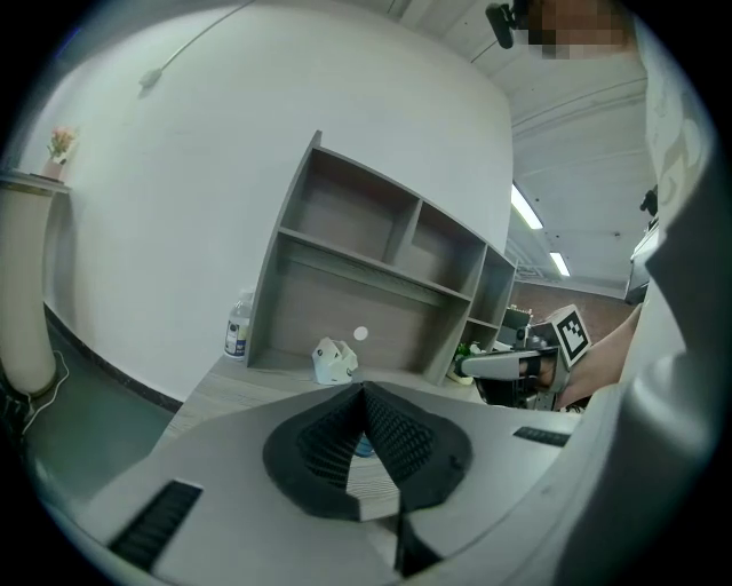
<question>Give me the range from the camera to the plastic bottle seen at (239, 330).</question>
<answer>352 mm or so.</answer>
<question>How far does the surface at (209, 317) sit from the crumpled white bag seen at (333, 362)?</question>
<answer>Just about 411 mm.</answer>
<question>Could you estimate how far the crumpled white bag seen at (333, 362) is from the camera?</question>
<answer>It's roughly 420 mm from the lens.</answer>
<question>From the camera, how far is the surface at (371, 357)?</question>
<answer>About 618 mm from the camera.</answer>
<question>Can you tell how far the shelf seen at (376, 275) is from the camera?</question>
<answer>It's 559 mm away.</answer>
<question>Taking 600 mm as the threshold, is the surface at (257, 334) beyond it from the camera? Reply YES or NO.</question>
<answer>NO</answer>
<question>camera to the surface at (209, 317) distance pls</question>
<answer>The depth is 420 mm.</answer>
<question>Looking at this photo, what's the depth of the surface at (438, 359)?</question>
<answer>617 mm or so.</answer>
